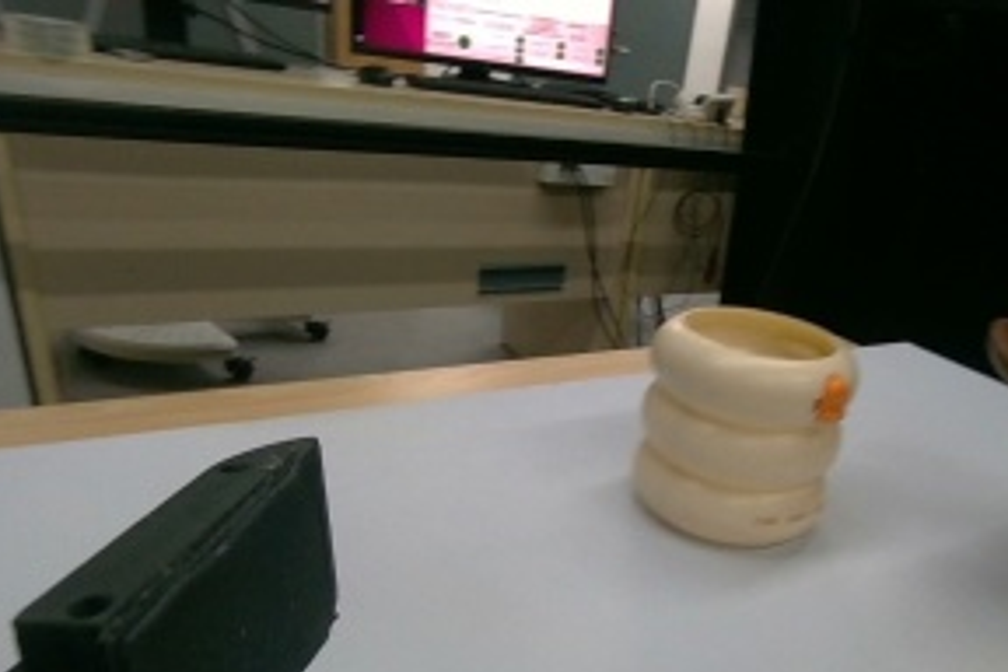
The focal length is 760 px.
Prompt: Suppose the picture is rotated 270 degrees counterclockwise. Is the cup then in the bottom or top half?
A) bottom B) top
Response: A)

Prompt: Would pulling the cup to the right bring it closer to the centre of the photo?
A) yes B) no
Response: B)

